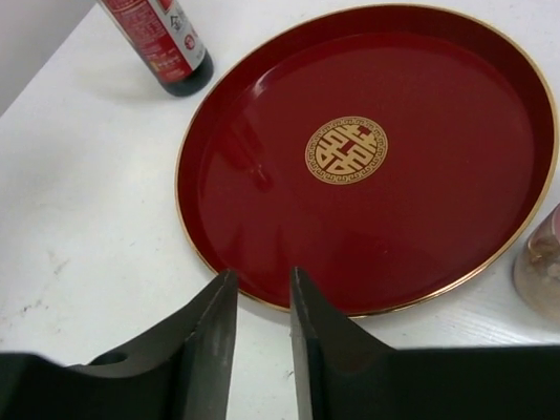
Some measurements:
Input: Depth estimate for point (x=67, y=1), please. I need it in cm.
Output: 67.9
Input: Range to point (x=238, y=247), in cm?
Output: 34.0
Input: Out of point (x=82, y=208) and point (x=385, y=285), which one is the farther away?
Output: point (x=82, y=208)
